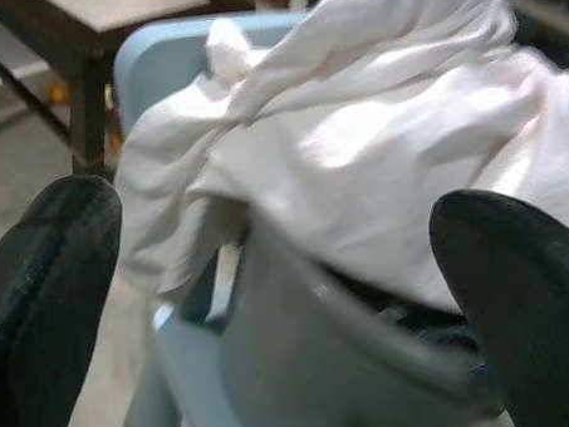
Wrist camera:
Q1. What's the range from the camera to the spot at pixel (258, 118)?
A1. approximately 34.2 centimetres

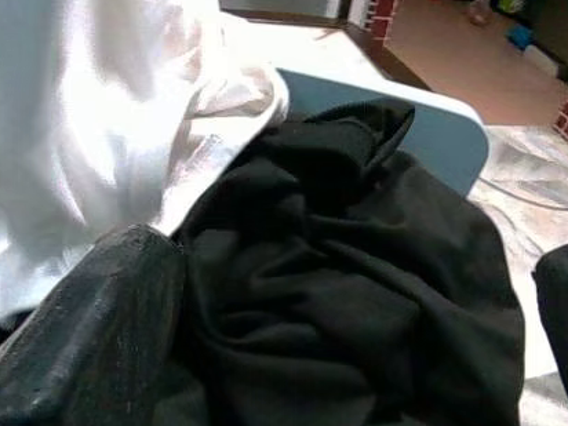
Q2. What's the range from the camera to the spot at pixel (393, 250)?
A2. approximately 28.3 centimetres

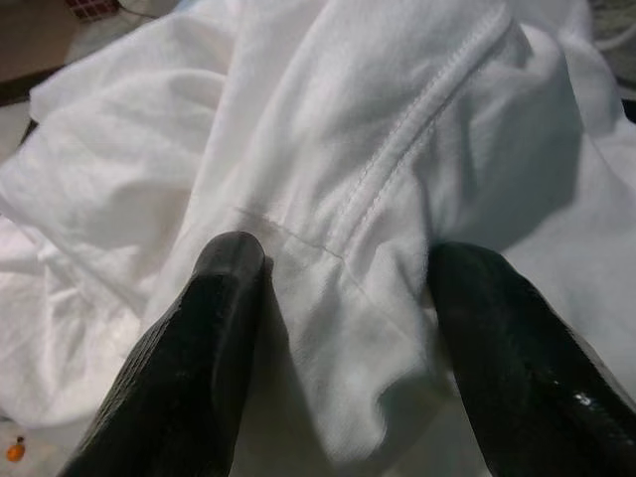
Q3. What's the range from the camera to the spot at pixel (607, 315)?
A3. approximately 10.0 centimetres

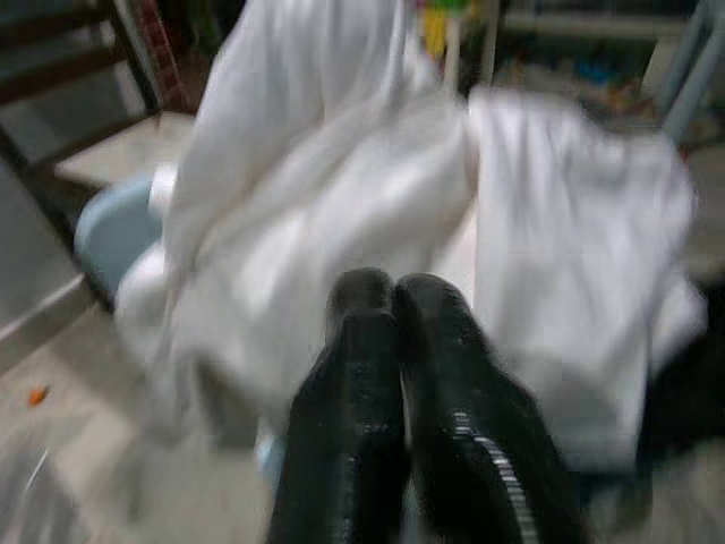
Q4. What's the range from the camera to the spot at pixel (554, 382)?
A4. approximately 18.5 centimetres

